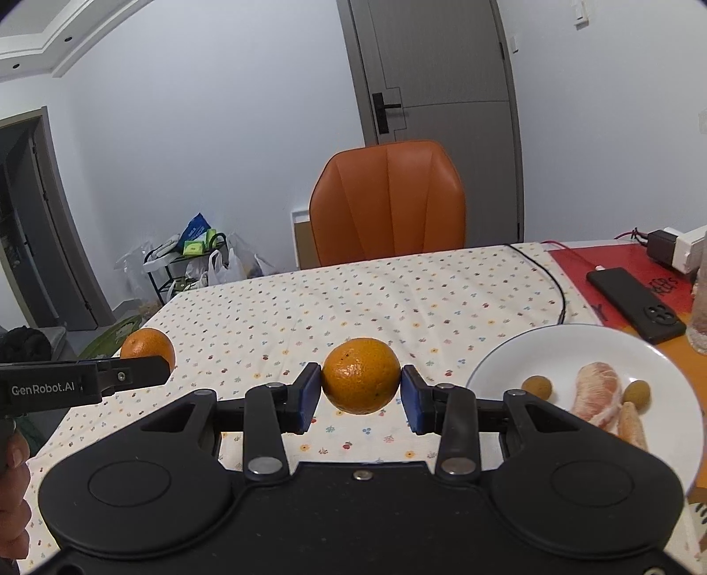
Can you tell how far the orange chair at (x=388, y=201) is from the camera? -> 102.1 cm
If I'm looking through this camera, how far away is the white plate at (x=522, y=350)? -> 26.7 cm
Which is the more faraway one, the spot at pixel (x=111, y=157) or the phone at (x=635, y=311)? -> the spot at pixel (x=111, y=157)
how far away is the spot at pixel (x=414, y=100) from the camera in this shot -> 158.1 cm
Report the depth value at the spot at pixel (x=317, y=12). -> 134.9 cm
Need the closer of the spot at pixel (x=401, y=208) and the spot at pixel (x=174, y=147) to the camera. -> the spot at pixel (x=401, y=208)
